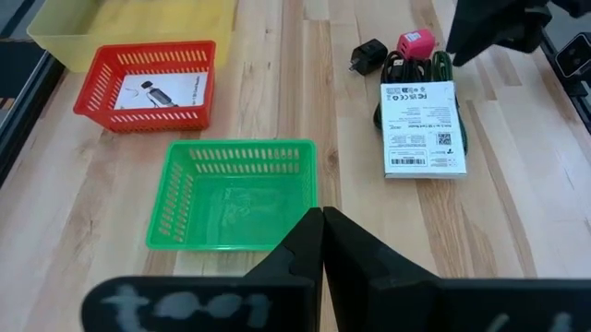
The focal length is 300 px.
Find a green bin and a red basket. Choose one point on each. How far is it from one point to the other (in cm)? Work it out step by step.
Green bin: at (236, 196), depth ≈ 34.0 cm
Red basket: at (162, 58), depth ≈ 39.1 cm
Gap in the image plane ≈ 20.8 cm
Depth gap = 39.1 − 34.0 = 5.1 cm
Straight-line distance = √(gap in the image plane² + depth gap²) = √(20.8² + 5.1²) = 21.4 cm
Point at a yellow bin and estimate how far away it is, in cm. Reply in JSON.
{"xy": [77, 26], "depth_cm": 46.2}
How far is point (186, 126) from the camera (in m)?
0.375
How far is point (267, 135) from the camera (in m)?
0.382
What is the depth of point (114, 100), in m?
0.391
